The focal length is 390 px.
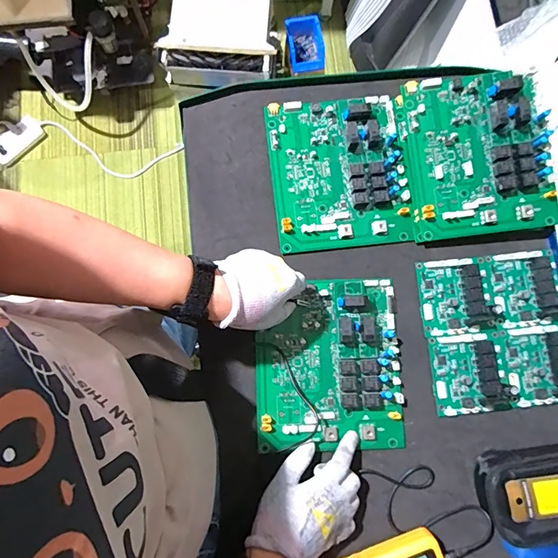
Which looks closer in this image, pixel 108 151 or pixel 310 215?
pixel 310 215

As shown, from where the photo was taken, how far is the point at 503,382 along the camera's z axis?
1.561ft

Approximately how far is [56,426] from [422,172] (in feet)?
1.545

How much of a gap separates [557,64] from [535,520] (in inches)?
33.23

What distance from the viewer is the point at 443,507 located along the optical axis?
0.455 meters

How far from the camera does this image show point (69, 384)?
0.726 ft

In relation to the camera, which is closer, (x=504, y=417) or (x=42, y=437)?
(x=42, y=437)

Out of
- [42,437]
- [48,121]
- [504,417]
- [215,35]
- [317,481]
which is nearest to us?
[42,437]

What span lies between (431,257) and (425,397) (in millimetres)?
173

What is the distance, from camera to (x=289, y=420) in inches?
18.18

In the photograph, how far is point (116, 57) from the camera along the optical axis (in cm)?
130.3

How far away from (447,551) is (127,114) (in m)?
1.557

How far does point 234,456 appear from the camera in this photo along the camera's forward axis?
481 mm

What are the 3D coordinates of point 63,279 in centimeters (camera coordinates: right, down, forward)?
(-17.6, 0.0, 32.1)

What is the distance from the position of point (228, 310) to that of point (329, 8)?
150.3cm

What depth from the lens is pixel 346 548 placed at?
44.5 cm

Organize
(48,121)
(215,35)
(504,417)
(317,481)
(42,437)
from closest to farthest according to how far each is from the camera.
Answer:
(42,437)
(317,481)
(504,417)
(215,35)
(48,121)

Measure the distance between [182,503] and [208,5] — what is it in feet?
3.976

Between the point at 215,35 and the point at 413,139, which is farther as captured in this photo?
the point at 215,35

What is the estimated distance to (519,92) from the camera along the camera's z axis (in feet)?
1.562

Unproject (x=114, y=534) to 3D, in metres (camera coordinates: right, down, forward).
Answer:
(-0.087, 0.134, 0.207)

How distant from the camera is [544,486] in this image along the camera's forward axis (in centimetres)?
42.3

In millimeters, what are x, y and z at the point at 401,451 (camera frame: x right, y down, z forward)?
(146, 204, 467)
